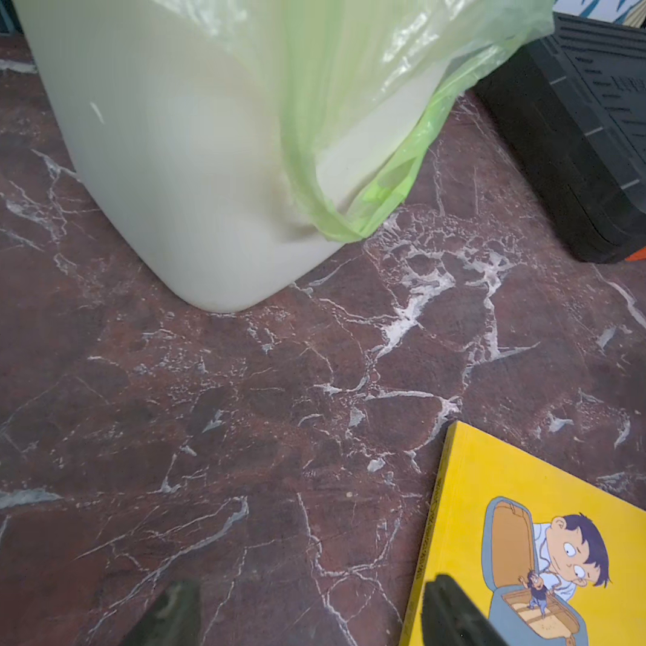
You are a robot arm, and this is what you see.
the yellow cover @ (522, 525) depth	26 cm.
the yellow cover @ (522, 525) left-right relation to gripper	Right.
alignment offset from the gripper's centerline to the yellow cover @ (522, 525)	Right 13 cm, down 11 cm.
